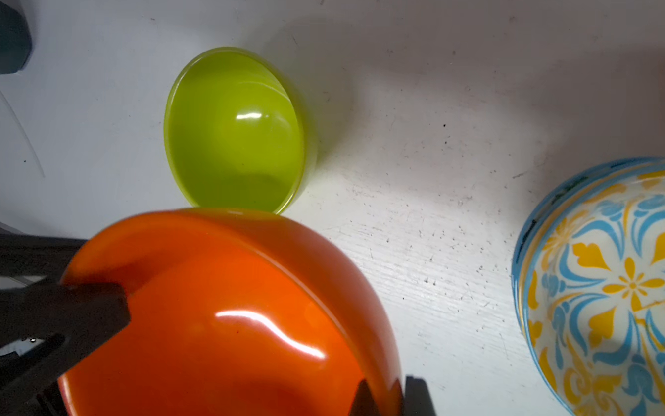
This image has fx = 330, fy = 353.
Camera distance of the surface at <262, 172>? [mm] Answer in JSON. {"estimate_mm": 274}
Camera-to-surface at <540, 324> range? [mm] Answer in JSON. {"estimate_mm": 145}
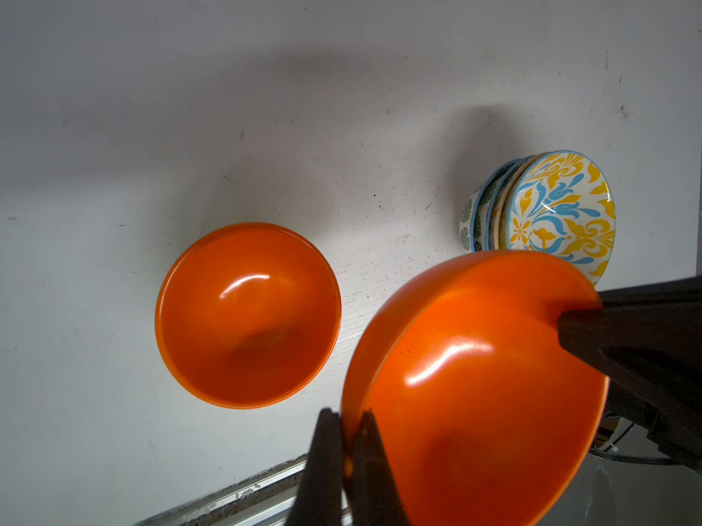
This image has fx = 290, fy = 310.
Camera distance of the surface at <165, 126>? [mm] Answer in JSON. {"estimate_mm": 223}
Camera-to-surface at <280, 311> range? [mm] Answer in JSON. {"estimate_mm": 238}
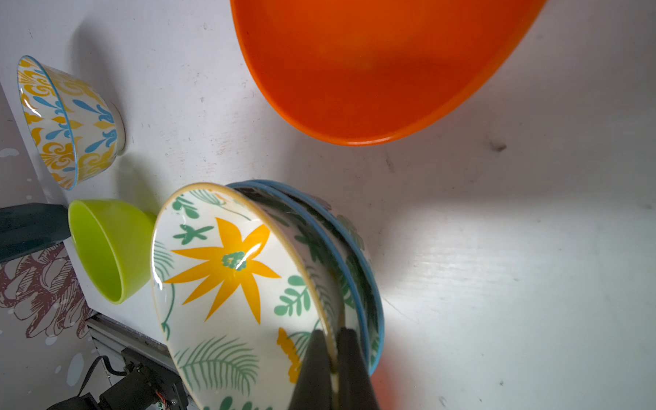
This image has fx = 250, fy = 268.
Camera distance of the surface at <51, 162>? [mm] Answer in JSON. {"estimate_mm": 285}
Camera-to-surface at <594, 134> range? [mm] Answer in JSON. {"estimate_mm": 99}
